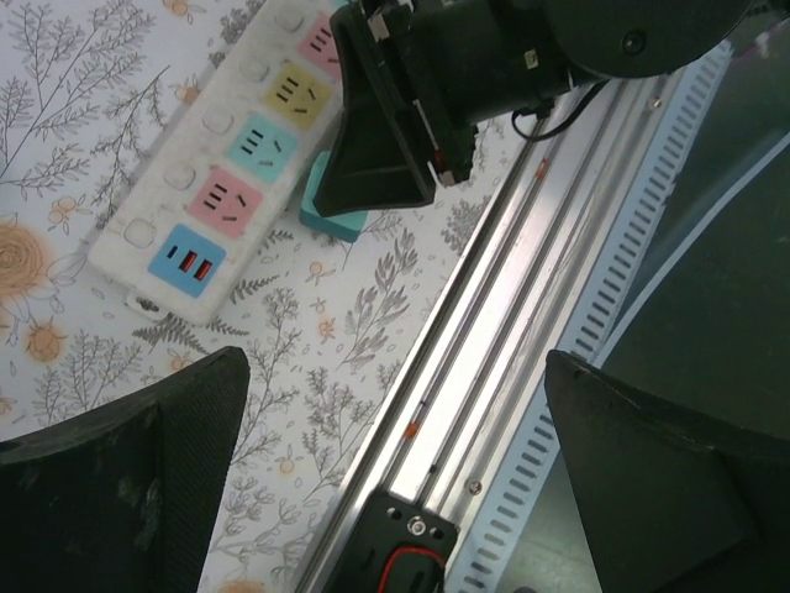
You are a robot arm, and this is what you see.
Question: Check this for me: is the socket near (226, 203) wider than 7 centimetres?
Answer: no

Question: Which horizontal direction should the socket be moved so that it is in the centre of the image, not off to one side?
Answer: right

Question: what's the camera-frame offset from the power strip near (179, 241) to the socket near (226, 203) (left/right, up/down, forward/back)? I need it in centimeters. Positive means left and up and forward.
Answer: (-2.6, +2.4, +0.8)

